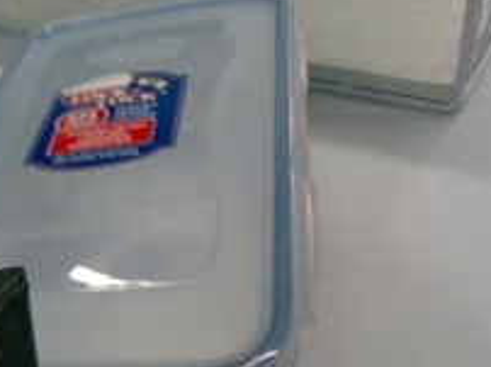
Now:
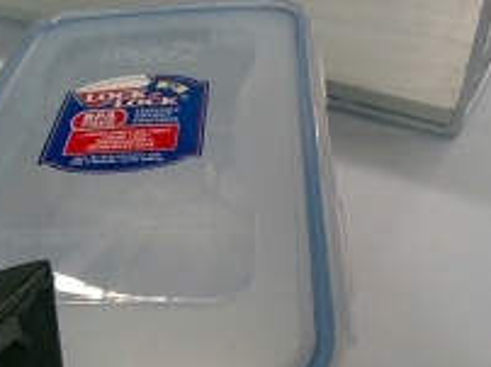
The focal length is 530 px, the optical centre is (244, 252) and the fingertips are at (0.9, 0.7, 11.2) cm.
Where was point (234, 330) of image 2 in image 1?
[197, 311]
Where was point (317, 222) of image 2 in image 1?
[283, 205]
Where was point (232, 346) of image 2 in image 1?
[194, 326]
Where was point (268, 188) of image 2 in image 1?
[238, 174]
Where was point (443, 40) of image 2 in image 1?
[444, 15]
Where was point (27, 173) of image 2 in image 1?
[15, 174]
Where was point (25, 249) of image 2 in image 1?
[9, 245]
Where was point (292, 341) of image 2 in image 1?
[252, 319]
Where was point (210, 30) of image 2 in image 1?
[194, 25]
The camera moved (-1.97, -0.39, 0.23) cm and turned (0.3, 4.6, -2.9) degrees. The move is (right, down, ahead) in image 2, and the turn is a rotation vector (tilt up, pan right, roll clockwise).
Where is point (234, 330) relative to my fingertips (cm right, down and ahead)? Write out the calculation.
In image 1: (197, 311)
Lens distortion: small
Without the rotation = (197, 311) rotated by (-0.3, -4.6, 2.9) degrees = (151, 311)
Parallax in x = 151 - 234 = -83 px
Pixels from centre = 151 - 244 = -93 px
Depth = (focal length * move right - pixels from centre * move ahead) / parallax = (530 * (-1.97) - (-93) * 0.23) / (-83) = (-1044.1 - (-21.39)) / (-83) = -1022.71 / (-83) = 12.3 cm
Right of the camera = (x - centre x) * depth / focal length = (234 - 244) * 12.3 / 530 = -0.2 cm
Down from the camera = (y - centre y) * depth / focal length = (330 - 252) * 12.3 / 530 = 1.8 cm
Offset = (right, down, depth) - fingertips = (-0.2, 1.8, 12.3) - (0.9, 0.7, 11.2) = (-1.1, 1.1, 1.1) cm
Would the fingertips close on that exact spot? maybe
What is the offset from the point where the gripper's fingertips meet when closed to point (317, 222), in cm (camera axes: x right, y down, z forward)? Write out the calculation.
In image 1: (283, 205)
Lens distortion: small
Without the rotation = (283, 205) rotated by (-0.3, -4.6, 2.9) degrees = (243, 209)
Parallax in x = 243 - 317 = -74 px
Pixels from centre = 243 - 244 = -1 px
Depth = (focal length * move right - pixels from centre * move ahead) / parallax = (530 * (-1.97) - (-1) * 0.23) / (-74) = (-1044.1 - (-0.23)) / (-74) = -1043.87 / (-74) = 14.1 cm
Right of the camera = (x - centre x) * depth / focal length = (317 - 244) * 14.1 / 530 = 1.9 cm
Down from the camera = (y - centre y) * depth / focal length = (222 - 252) * 14.1 / 530 = -0.8 cm
Offset = (right, down, depth) - fingertips = (1.9, -0.8, 14.1) - (0.9, 0.7, 11.2) = (1.0, -1.5, 2.9) cm
Would the fingertips close on that exact spot? no
